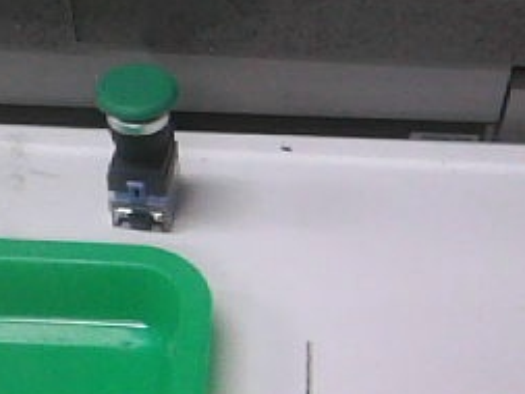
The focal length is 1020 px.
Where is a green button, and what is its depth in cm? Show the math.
Location: (135, 94)
Edge pixels: (98, 93), (177, 93)
Size in the image = 177 − 98 = 79 px
Real size ≈ 3.6 cm
Distance = focal length × real size / size in the image = 1020 × 3.6 / 79 = 46.5 cm
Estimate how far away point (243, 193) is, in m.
0.53
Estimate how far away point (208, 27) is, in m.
0.51
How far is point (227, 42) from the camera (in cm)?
51.5
